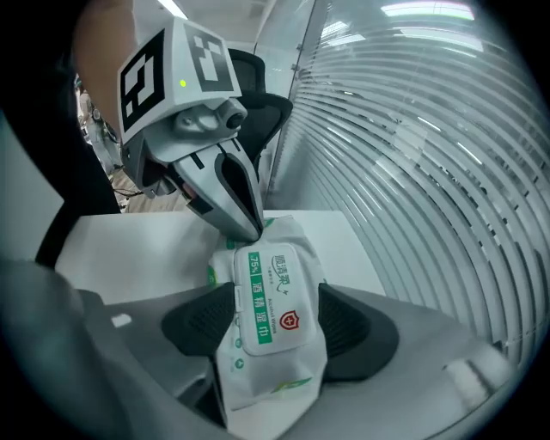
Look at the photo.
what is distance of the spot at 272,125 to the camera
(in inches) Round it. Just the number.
18
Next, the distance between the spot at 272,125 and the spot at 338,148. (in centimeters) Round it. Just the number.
29
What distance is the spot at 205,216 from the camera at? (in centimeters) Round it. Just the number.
12
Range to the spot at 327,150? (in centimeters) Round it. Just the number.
35
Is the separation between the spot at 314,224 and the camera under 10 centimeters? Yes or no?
No
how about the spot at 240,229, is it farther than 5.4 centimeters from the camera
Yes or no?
Yes
